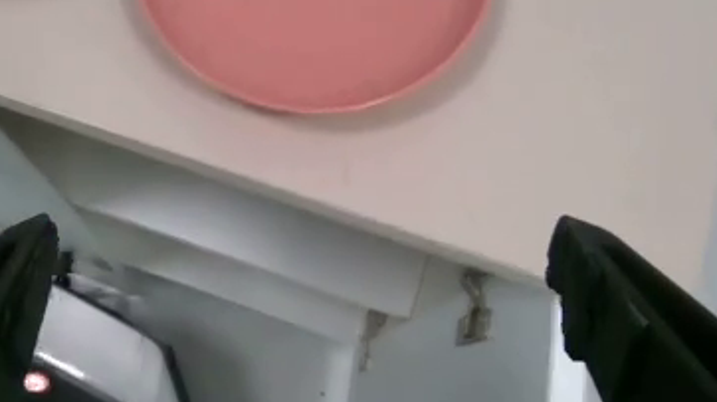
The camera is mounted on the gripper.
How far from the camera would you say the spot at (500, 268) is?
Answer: About 29.5cm from the camera.
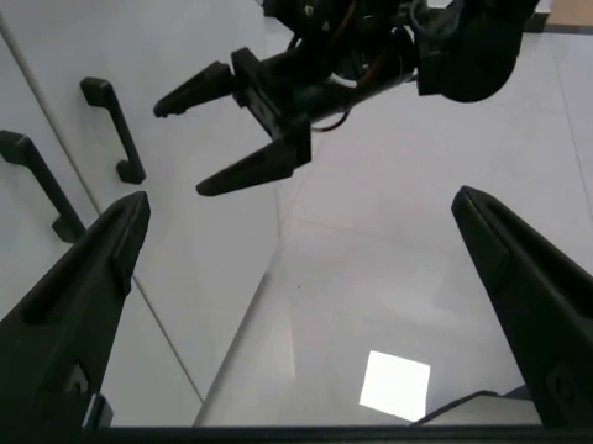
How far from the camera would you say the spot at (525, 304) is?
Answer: About 9.9cm from the camera.
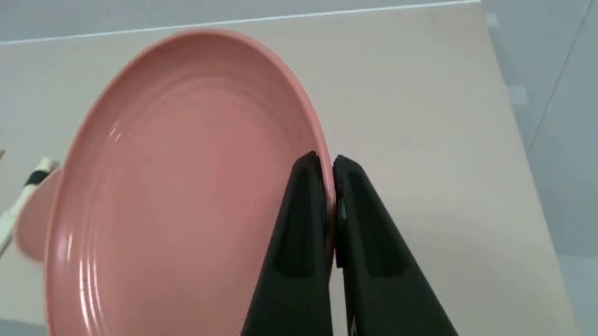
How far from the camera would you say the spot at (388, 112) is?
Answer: About 44.1cm from the camera.
